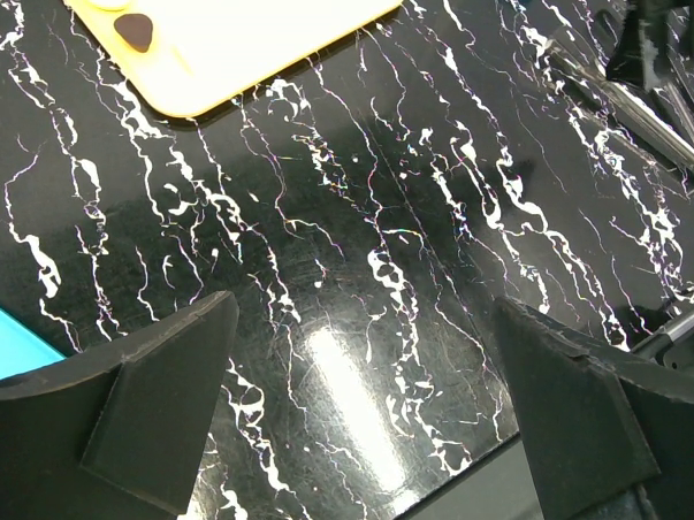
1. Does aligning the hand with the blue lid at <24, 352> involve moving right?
no
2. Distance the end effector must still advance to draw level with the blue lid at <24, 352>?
2.6 in
